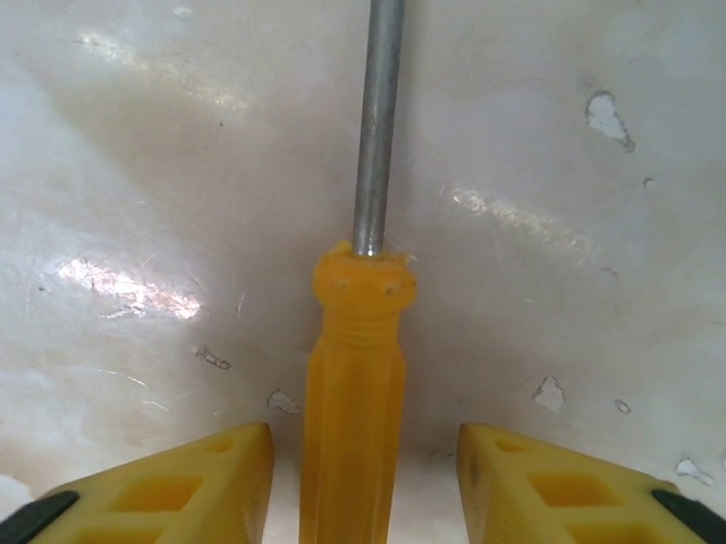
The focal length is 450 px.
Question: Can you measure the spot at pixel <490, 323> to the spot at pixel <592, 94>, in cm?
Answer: 4.5 cm

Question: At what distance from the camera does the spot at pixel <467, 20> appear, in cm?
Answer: 7.3 cm

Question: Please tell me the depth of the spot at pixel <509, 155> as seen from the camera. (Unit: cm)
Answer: 8.0 cm

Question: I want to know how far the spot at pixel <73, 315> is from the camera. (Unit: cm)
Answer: 8.7 cm

